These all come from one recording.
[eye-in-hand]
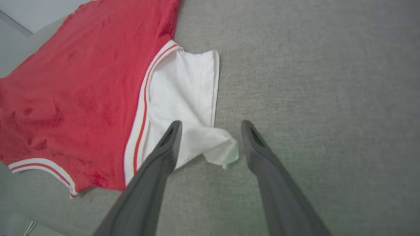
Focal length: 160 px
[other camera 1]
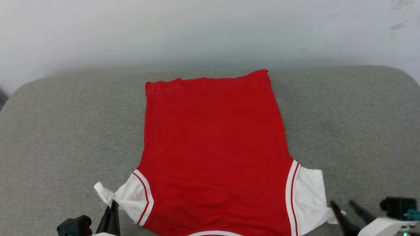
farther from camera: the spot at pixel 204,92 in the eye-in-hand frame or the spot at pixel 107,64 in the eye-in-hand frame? the spot at pixel 107,64 in the eye-in-hand frame
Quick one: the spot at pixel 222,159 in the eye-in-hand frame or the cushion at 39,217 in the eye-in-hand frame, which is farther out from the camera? the cushion at 39,217 in the eye-in-hand frame
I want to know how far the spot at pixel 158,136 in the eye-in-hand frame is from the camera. approximately 147 millimeters
